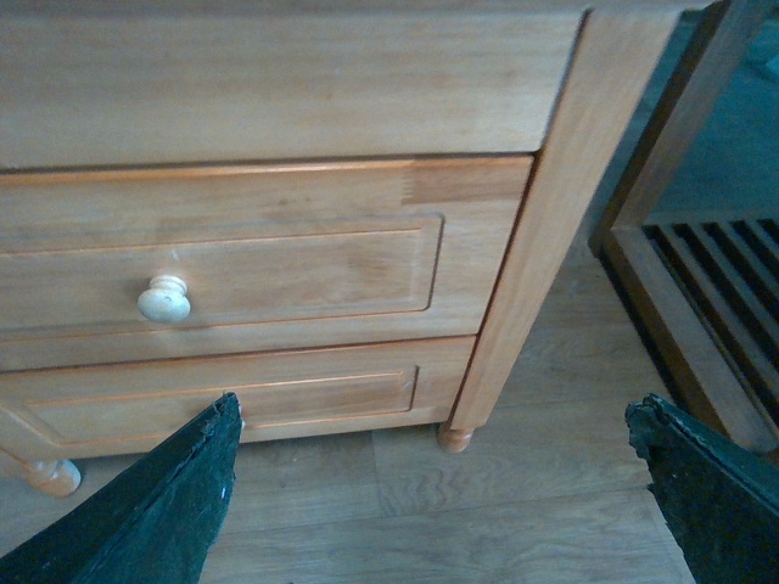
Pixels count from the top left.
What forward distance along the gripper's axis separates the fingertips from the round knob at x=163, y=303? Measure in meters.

0.135 m

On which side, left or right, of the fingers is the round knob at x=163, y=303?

left

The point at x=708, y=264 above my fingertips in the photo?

yes

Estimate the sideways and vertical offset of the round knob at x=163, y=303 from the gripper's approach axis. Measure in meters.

left 0.123 m, then down 0.055 m

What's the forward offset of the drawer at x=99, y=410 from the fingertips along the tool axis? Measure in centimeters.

19.0 cm

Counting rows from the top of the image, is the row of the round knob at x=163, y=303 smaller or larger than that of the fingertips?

smaller

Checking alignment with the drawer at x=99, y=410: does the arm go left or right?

left

